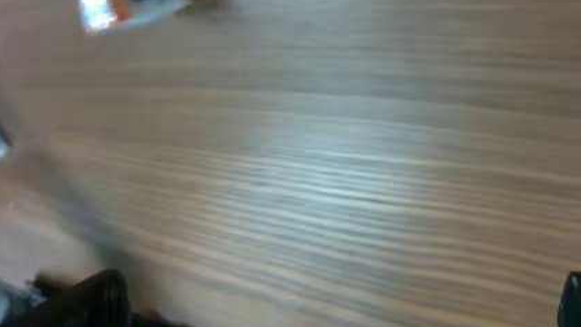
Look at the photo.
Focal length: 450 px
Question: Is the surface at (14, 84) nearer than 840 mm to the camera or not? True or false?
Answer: true

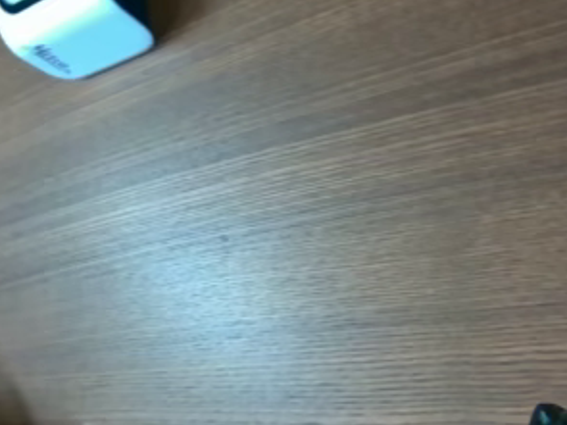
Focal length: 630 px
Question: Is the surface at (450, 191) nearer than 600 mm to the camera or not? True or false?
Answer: true

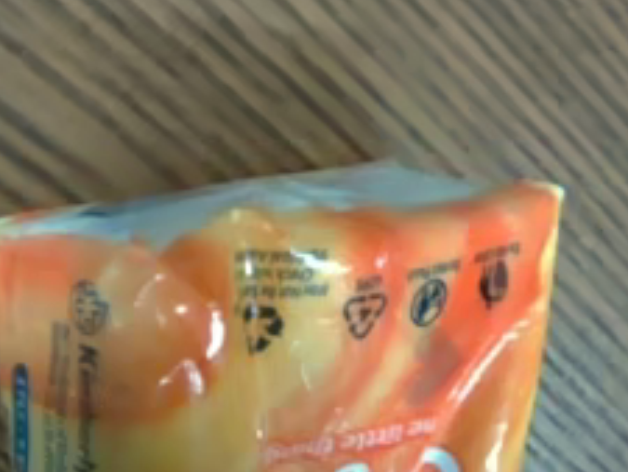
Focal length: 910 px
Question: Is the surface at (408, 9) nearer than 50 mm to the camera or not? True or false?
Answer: false

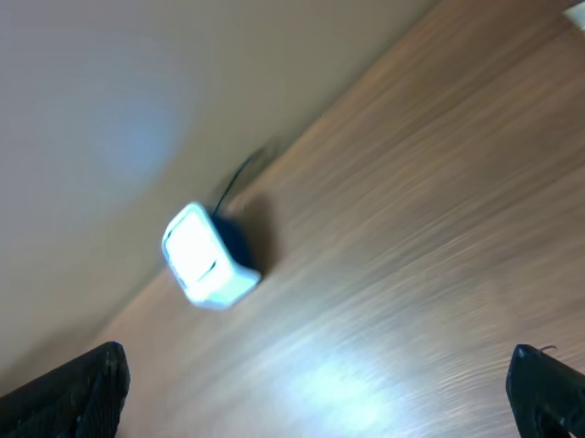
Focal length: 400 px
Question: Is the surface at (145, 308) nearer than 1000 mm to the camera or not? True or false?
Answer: true

